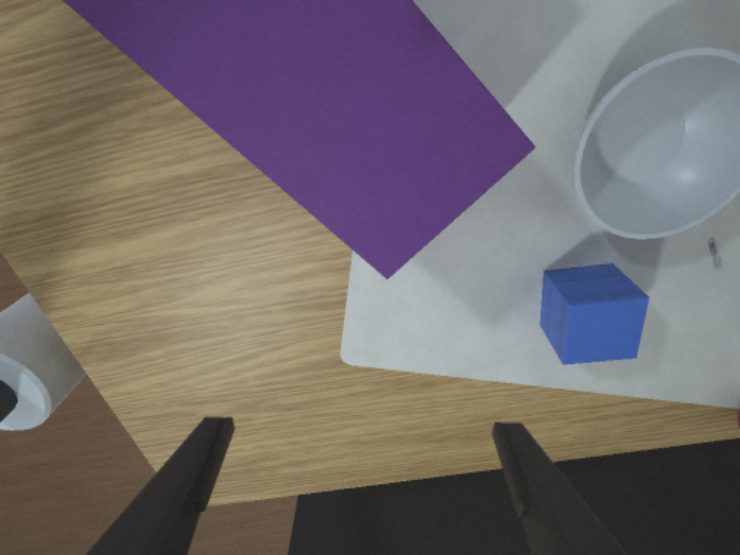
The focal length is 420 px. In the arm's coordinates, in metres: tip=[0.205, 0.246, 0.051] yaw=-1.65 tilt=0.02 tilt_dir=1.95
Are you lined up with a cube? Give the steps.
Cube: at (593, 314)
Where the gripper would land: (370, 242)
Gap right in the picture ≈ 0.139 m
Gap up in the picture ≈ -0.058 m
Picture right, in the arm's axes = (cos(yaw), sin(yaw)) = (cos(-1.65), sin(-1.65)) = (-0.079, -0.997)
Picture up, in the arm's axes = (-sin(yaw), cos(yaw)) = (0.997, -0.079)
Move = gap right × picture right + gap up × picture up = 0.139 × (-0.079, -0.997) + (-0.058) × (0.997, -0.079) = (-0.069, -0.134) m
Target = tip + move = (0.205, 0.246) + (-0.069, -0.134) = (0.136, 0.112) m
Distance to move = √((-0.069)² + (-0.134)²) = 0.151 m
Lined up (within 0.02 m)? 0.151 ≥ 0.02, so no
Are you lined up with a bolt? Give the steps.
Bolt: at (714, 255)
Where the gripper would land: (370, 242)
Gap right in the picture ≈ 0.236 m
Gap up in the picture ≈ -0.035 m
Picture right, in the arm's axes = (cos(yaw), sin(yaw)) = (cos(-1.65), sin(-1.65)) = (-0.079, -0.997)
Picture up, in the arm's axes = (-sin(yaw), cos(yaw)) = (0.997, -0.079)
Move = gap right × picture right + gap up × picture up = 0.236 × (-0.079, -0.997) + (-0.035) × (0.997, -0.079) = (-0.054, -0.233) m
Target = tip + move = (0.205, 0.246) + (-0.054, -0.233) = (0.151, 0.013) m
Distance to move = √((-0.054)² + (-0.233)²) = 0.239 m
Lined up (within 0.02 m)? 0.239 ≥ 0.02, so no
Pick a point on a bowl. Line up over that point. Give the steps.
Bowl: at (662, 146)
Where the gripper would land: (370, 242)
Gap right in the picture ≈ 0.175 m
Gap up in the picture ≈ 0.036 m
Picture right, in the arm's axes = (cos(yaw), sin(yaw)) = (cos(-1.65), sin(-1.65)) = (-0.079, -0.997)
Picture up, in the arm's axes = (-sin(yaw), cos(yaw)) = (0.997, -0.079)
Move = gap right × picture right + gap up × picture up = 0.175 × (-0.079, -0.997) + 0.036 × (0.997, -0.079) = (0.022, -0.177) m
Target = tip + move = (0.205, 0.246) + (0.022, -0.177) = (0.227, 0.069) m
Distance to move = √(0.022² + (-0.177)²) = 0.178 m
Lined up already (within 0.02 m)? 0.178 ≥ 0.02, so no
